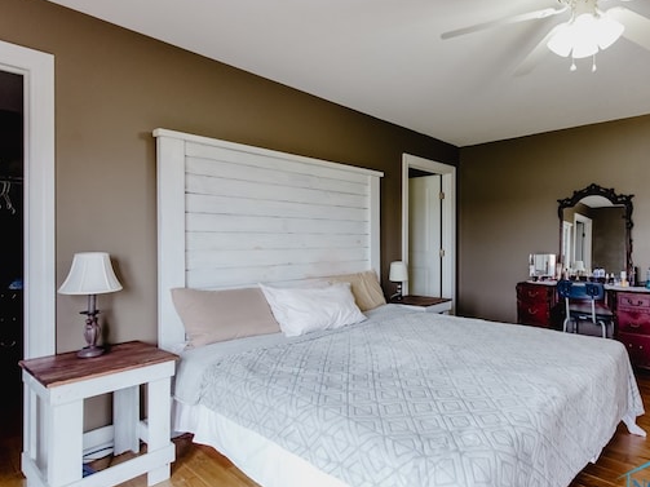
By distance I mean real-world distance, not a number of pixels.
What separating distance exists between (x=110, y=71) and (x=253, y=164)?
1.01 m

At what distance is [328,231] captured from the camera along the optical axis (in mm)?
3593

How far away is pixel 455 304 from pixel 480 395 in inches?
151

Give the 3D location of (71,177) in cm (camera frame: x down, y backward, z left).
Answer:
(-36, -235, 137)

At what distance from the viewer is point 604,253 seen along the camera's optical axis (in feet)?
13.7

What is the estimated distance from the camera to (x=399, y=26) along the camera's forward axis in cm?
242

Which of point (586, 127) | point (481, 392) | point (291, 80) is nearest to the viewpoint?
point (481, 392)

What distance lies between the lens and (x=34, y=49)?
225 centimetres

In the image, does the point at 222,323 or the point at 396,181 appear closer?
the point at 222,323

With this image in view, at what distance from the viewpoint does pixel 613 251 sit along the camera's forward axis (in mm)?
4113

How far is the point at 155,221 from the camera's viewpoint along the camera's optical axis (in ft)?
8.66

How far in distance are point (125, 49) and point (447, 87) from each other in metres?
2.30

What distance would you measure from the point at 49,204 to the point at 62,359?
801 millimetres

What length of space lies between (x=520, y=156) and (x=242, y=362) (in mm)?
4199

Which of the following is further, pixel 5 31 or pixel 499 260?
pixel 499 260

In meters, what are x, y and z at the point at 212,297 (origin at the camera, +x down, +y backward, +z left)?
(0.34, -2.63, 0.69)

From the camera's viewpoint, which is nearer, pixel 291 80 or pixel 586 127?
pixel 291 80

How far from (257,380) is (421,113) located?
307cm

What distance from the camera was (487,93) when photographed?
11.2ft

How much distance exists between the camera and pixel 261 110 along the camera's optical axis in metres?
3.24

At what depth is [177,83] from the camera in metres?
2.78

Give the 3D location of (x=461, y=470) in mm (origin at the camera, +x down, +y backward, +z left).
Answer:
(650, -1159, -393)

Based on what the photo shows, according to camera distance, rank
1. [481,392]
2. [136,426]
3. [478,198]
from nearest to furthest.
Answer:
1. [481,392]
2. [136,426]
3. [478,198]
